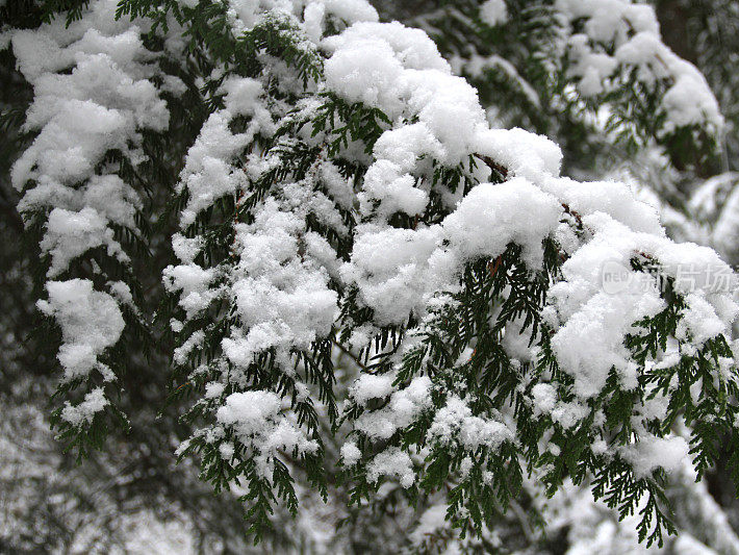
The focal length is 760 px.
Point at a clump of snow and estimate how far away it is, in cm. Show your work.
Location: (82, 325)
Edges: (72, 279), (105, 378)
Apparent span = sqrt((105 - 72)^2 + (378 - 279)^2) = 104 px
Actual span: about 8.5 cm
Depth = focal length * actual span / apparent span = 760 * 8.5 / 104 = 62.1 cm
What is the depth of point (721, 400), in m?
0.487
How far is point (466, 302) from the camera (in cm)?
52.6
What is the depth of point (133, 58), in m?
0.720
